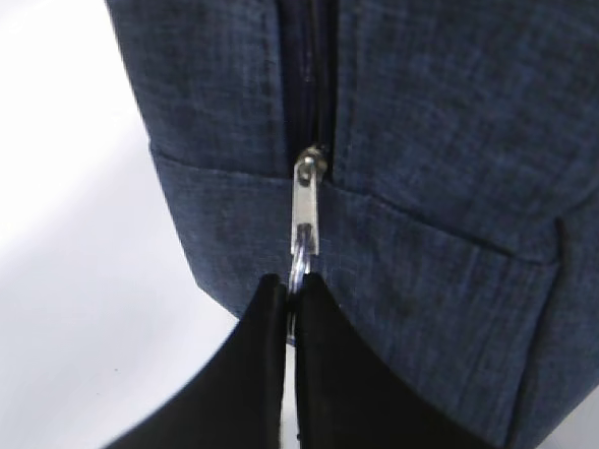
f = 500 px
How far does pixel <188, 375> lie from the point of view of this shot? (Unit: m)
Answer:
approx. 0.203 m
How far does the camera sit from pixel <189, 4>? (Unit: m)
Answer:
approx. 0.089 m
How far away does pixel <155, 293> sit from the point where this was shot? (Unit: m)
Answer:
approx. 0.236 m
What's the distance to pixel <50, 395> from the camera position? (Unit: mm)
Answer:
approx. 209 mm
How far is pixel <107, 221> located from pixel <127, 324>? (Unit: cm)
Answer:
approx. 7.7 cm
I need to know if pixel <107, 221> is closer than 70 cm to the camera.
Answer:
yes
